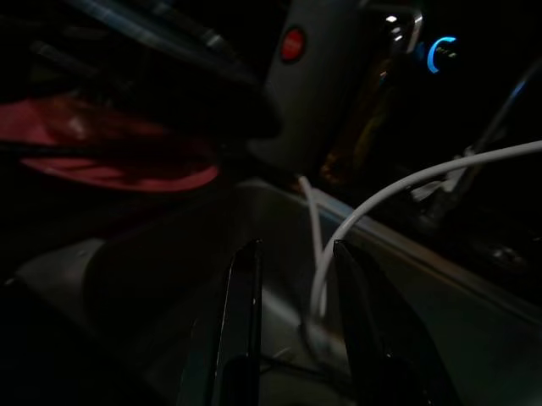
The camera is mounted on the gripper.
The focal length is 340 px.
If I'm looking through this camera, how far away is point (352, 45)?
Approx. 41.7 centimeters
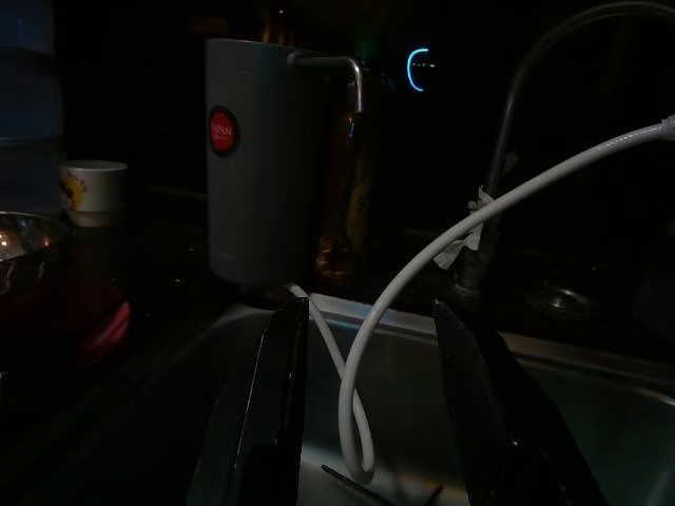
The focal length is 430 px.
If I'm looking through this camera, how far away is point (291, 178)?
Approx. 42.3 centimeters
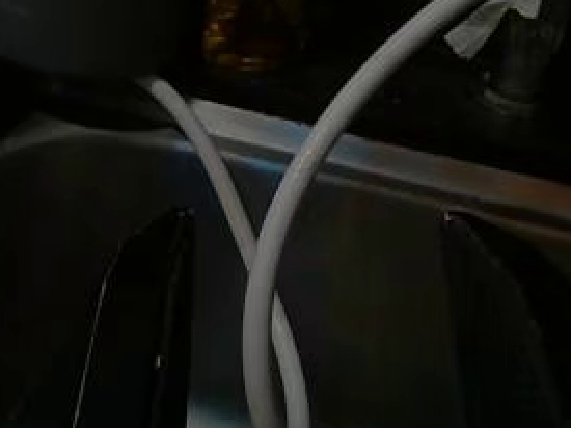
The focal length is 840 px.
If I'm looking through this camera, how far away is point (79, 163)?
Approx. 43.2 centimeters
